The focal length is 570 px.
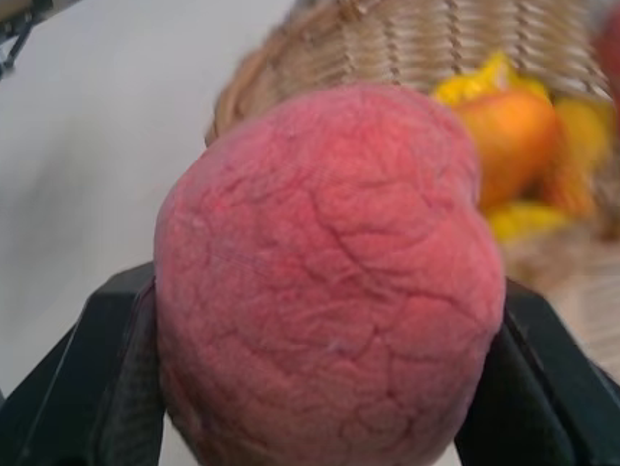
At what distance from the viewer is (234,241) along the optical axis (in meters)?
0.07

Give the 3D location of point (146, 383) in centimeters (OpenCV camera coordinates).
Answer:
(-2.1, 1.9, 7.1)

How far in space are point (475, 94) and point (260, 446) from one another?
228mm

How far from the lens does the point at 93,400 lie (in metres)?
0.06

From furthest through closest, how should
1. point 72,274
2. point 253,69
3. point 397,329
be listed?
point 72,274, point 253,69, point 397,329

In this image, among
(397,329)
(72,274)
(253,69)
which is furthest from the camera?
(72,274)

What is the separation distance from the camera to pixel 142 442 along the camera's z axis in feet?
0.23

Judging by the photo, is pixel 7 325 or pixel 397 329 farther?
pixel 7 325

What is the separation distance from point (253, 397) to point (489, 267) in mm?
32

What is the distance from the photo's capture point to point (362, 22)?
0.30 m

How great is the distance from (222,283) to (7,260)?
1.200ft

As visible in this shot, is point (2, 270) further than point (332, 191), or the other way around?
point (2, 270)

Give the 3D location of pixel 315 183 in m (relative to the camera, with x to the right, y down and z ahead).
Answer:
(0.001, -0.006, 0.069)

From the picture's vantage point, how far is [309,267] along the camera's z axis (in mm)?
67

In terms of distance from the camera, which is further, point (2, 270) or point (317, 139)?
point (2, 270)

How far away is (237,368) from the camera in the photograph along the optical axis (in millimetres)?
68

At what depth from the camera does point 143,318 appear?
71 millimetres

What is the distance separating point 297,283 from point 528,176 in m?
0.21

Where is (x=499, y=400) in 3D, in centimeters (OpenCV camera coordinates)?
(2.3, 2.0, 7.1)

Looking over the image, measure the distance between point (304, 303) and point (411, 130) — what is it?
1.08 inches

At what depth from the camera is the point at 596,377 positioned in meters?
0.07

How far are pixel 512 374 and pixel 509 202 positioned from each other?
197 millimetres

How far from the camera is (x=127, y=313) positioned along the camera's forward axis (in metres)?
0.07
